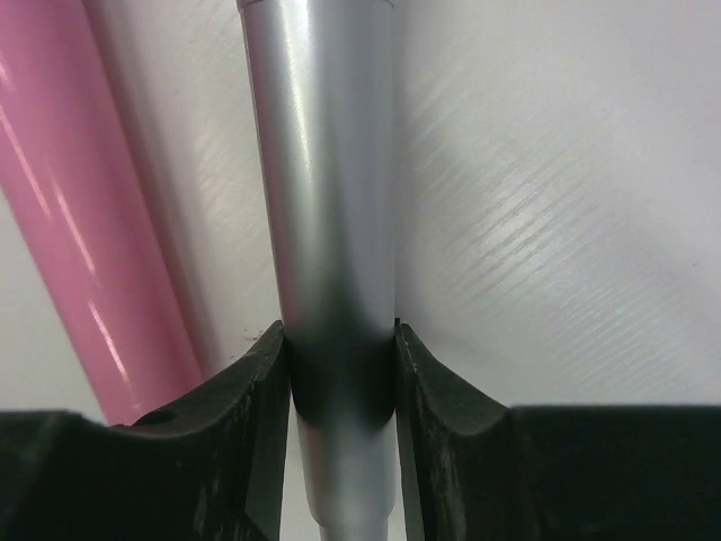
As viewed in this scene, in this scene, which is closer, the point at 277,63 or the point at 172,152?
the point at 277,63

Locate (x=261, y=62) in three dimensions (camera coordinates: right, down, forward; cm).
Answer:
(-2.2, -4.6, 9.5)

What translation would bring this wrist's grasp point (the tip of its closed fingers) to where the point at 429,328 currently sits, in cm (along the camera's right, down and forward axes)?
(2.8, -0.1, 0.0)

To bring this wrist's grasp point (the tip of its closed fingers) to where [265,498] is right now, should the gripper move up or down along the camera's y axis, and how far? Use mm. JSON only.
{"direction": "down", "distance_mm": 30}

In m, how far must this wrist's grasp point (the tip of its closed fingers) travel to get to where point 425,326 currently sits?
0.027

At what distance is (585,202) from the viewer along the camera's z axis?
0.132 m

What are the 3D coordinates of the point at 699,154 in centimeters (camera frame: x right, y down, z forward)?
(9.6, -3.4, 12.6)

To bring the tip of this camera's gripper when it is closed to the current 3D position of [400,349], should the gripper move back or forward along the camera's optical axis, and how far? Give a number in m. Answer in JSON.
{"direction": "back", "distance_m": 0.033}

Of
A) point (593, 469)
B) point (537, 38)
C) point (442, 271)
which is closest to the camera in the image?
point (593, 469)

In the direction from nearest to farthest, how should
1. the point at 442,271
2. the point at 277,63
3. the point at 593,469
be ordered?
the point at 593,469
the point at 277,63
the point at 442,271

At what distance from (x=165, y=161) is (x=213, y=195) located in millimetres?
18

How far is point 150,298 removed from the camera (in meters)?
0.124

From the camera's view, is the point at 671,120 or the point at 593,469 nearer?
the point at 593,469

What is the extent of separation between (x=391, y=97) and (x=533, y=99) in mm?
47

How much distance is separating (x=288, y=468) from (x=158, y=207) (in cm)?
10.9

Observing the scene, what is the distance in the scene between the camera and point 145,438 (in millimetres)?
45

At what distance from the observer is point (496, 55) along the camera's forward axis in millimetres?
122

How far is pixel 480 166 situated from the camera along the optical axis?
13.1cm

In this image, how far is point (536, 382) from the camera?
15.3cm

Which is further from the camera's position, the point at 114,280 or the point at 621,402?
the point at 621,402

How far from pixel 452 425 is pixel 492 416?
1.3 centimetres

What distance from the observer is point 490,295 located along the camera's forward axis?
0.472 feet

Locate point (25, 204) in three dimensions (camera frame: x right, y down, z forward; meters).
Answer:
(-0.084, -0.017, 0.108)

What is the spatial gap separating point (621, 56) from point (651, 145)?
2.6 centimetres

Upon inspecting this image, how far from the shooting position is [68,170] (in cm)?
10.9

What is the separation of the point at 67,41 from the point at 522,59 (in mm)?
114

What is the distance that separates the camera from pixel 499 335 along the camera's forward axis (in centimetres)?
14.8
